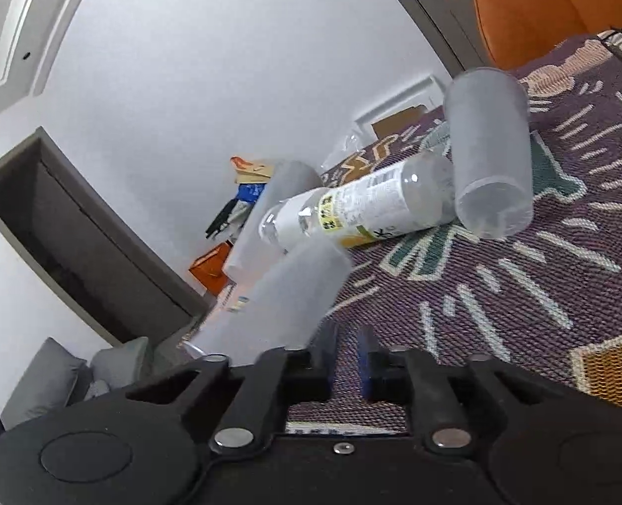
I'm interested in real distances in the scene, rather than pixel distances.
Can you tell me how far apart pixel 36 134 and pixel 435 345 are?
119.47 inches

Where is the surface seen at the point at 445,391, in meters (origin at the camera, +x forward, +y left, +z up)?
(0.075, -0.029, -0.031)

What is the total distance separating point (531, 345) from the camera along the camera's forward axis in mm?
164

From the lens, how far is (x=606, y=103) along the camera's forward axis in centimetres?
23.7

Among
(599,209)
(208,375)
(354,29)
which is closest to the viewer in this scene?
(208,375)

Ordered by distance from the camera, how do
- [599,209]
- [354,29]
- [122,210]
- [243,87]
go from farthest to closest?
[122,210]
[243,87]
[354,29]
[599,209]

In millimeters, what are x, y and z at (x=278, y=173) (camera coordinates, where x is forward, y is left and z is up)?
(524, 48, 113)

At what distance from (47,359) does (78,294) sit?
3.609ft

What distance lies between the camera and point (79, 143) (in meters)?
2.294

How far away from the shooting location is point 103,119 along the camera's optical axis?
211.6 centimetres

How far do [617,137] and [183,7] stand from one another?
200.9 cm

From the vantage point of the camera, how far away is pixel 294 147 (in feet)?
6.331

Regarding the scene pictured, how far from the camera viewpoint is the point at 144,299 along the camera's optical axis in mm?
2817

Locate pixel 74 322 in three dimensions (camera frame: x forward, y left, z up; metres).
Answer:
(2.009, 1.530, -0.450)

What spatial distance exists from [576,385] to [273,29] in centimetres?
182.5

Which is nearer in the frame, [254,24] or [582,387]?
[582,387]

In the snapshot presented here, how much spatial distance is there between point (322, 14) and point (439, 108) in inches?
50.01

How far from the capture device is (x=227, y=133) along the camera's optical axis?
6.493 ft

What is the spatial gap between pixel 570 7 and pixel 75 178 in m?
2.886

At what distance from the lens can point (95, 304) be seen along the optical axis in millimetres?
2768

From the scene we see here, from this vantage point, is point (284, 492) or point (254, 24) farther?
point (254, 24)

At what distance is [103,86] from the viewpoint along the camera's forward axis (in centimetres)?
195.2

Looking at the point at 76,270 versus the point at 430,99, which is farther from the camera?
the point at 76,270
